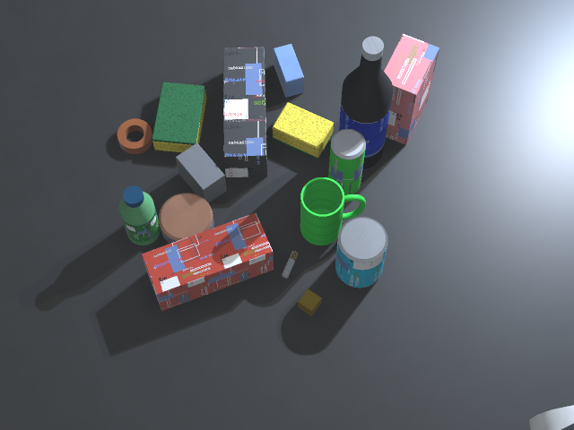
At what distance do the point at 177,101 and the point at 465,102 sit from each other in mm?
482

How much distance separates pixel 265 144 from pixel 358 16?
1.124 feet

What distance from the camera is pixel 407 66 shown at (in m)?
1.642

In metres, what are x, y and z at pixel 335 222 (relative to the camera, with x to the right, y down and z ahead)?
(0.074, 0.012, 1.626)

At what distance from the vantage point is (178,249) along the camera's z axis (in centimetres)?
160.7

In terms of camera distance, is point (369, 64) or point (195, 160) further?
point (195, 160)

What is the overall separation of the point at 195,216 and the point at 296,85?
0.952 ft

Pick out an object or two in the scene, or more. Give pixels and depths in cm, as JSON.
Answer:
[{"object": "box", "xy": [201, 173], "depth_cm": 167.9}, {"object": "block", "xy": [288, 70], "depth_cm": 176.7}]

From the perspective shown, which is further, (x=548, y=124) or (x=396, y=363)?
(x=548, y=124)

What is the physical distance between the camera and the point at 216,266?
1595mm

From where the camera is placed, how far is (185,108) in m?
1.752

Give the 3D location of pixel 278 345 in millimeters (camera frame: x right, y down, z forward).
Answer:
(-13, 198, 1618)

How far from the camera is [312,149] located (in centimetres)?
172.9

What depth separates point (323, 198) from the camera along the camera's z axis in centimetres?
167.6

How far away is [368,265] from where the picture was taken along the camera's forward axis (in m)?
1.573

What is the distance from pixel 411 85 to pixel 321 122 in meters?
0.179

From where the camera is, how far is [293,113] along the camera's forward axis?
1745 millimetres

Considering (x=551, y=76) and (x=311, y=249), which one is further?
(x=551, y=76)
